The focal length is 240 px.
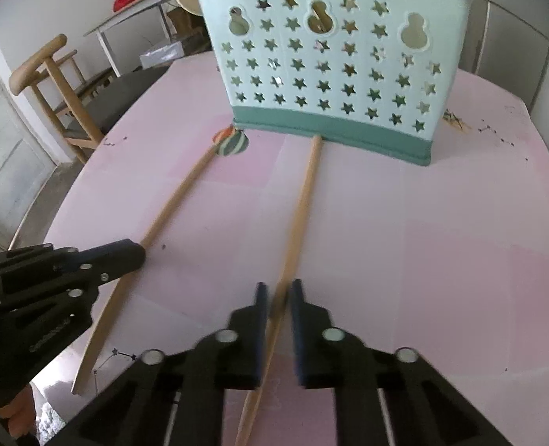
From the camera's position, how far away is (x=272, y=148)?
0.652 feet

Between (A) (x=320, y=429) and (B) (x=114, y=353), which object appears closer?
(A) (x=320, y=429)

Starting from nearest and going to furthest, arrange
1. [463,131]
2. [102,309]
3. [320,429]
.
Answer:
[320,429] < [102,309] < [463,131]

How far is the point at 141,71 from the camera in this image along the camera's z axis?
646 millimetres

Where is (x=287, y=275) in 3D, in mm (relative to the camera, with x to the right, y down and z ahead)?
(7, 30, 136)

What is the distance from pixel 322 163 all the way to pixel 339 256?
0.259ft

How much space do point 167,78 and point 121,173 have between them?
0.881 feet

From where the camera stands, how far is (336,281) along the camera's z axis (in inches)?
5.20

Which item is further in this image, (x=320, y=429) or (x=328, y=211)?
(x=328, y=211)

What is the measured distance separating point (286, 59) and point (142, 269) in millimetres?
184

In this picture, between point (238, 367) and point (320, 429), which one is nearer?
point (238, 367)

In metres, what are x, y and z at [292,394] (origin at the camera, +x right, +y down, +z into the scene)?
(0.009, 0.088, 0.102)

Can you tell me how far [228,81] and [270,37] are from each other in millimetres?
62

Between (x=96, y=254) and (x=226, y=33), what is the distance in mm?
180

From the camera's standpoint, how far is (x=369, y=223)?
0.149m

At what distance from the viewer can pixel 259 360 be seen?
69mm

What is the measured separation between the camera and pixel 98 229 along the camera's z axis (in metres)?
0.182

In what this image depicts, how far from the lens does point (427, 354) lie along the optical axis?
0.326 feet

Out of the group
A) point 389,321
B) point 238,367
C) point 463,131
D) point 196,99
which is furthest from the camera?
point 196,99

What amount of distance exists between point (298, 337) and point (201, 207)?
127 millimetres

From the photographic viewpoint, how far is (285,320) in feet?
0.408

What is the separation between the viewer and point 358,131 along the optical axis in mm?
176

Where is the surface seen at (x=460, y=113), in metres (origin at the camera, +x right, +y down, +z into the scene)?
(0.224, -0.135, 0.206)
